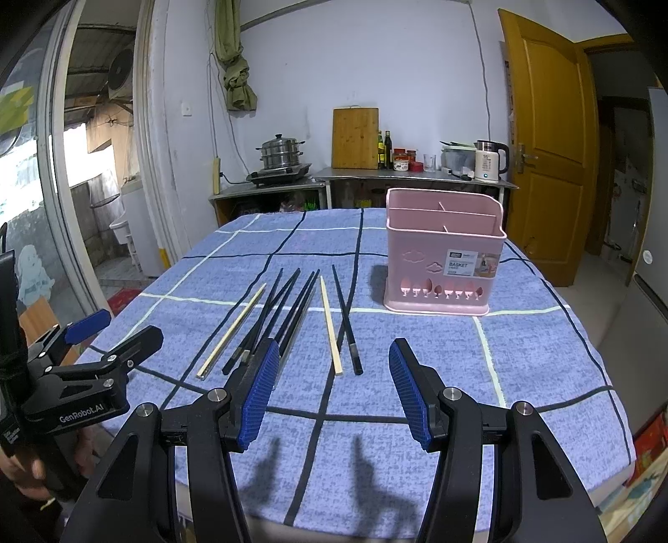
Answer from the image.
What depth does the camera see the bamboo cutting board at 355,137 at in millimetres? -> About 1527 millimetres.
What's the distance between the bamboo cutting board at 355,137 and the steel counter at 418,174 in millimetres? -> ~519 millimetres
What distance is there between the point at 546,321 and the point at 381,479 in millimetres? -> Just about 295 millimetres.
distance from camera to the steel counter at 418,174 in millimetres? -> Roughly 1349 millimetres from the viewpoint.
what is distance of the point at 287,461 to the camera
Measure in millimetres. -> About 166 millimetres.
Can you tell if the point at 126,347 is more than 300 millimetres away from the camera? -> No
